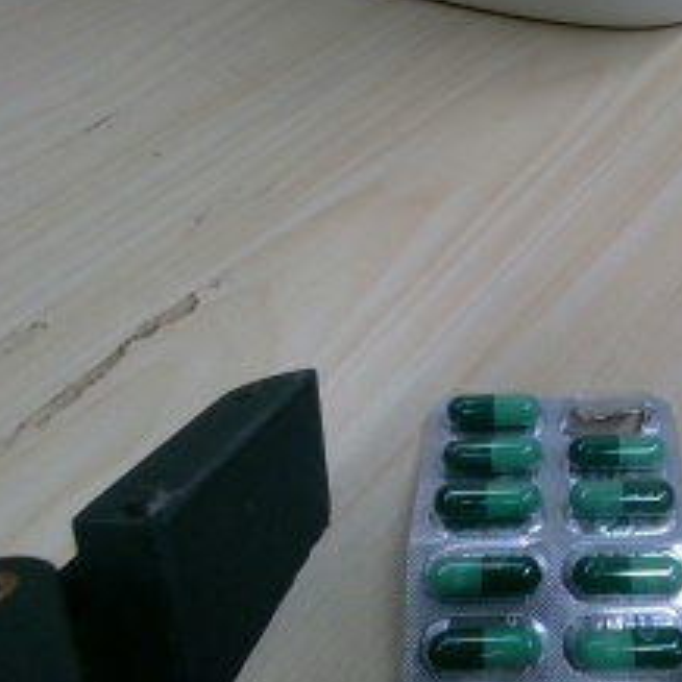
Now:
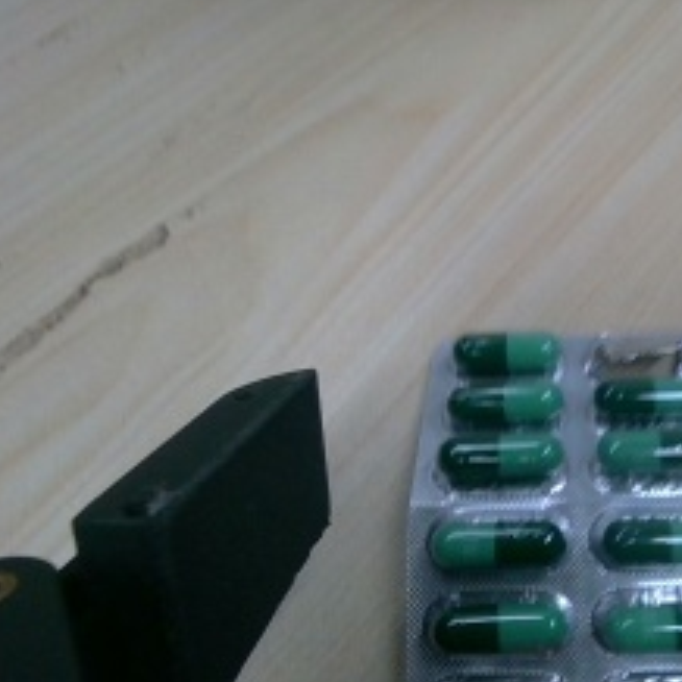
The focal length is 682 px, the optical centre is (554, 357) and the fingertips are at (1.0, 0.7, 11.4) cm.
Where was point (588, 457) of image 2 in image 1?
[562, 502]
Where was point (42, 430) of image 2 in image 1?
[82, 473]
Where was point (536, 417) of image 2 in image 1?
[518, 468]
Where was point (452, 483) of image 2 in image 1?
[445, 523]
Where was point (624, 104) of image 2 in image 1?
[599, 195]
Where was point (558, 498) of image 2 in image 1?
[536, 537]
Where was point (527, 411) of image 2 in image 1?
[510, 462]
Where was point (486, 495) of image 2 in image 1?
[474, 534]
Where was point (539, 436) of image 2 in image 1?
[520, 484]
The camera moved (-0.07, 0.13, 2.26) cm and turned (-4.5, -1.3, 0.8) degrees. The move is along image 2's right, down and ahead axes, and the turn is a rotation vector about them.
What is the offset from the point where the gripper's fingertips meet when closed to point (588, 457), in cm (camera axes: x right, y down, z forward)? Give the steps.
Match in image 1: (562, 502)
Lens distortion: small, but the parallax is too slight for a reliable depth
Depth: about 12.6 cm
Right of the camera = (x - centre x) * depth / focal length = (588 - 554) * 12.6 / 682 = 0.6 cm
Down from the camera = (y - centre y) * depth / focal length = (457 - 357) * 12.6 / 682 = 1.8 cm
From the fingertips = (right, down, depth) - fingertips = (0.6, 1.8, 12.6) - (1.0, 0.7, 11.4) = (-0.4, 1.1, 1.2) cm
Is that point where the fingertips would close? maybe
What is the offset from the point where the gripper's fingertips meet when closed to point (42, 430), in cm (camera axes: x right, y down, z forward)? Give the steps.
Match in image 1: (82, 473)
Lens distortion: small
Without the rotation = (82, 473) rotated by (4.5, 1.3, -0.8) degrees = (111, 423)
Shift in x = 111 - 42 = 69 px
Pixels from centre = 111 - 554 = -443 px
Depth = (focal length * move right - pixels from centre * move ahead) / shift = (682 * (-0.07) - (-443) * 2.26) / 69 = (-47.74 - (-1001.18)) / 69 = 953.44 / 69 = 13.8 cm
Right of the camera = (x - centre x) * depth / focal length = (42 - 554) * 13.8 / 682 = -10.4 cm
Down from the camera = (y - centre y) * depth / focal length = (430 - 357) * 13.8 / 682 = 1.5 cm
From the fingertips = (right, down, depth) - fingertips = (-10.4, 1.5, 13.8) - (1.0, 0.7, 11.4) = (-11.4, 0.8, 2.4) cm
Is that point where the fingertips would close? no
